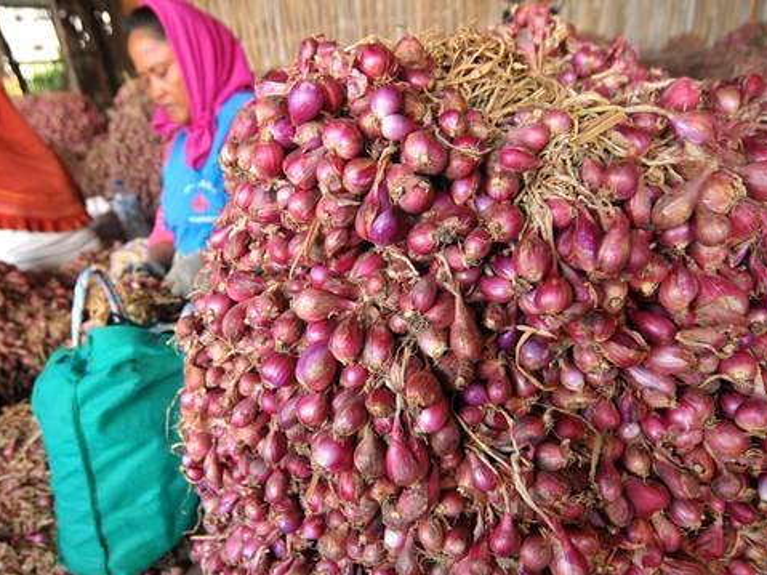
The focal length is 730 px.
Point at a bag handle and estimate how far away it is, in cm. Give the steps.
Position in the image: (84, 293)
Edge pixels: (72, 345), (104, 273)
Span in the image = √((104 − 72)² + (345 − 273)²) = 79 px
True span ≈ 14.5 cm
Distance from the camera = focal length × true span ÷ span in the image = 730 × 14.5 ÷ 79 = 134.0 cm
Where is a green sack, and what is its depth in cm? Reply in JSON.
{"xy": [112, 446], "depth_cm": 132.8}
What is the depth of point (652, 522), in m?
0.934
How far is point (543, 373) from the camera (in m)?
0.899
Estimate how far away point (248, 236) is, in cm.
100.6
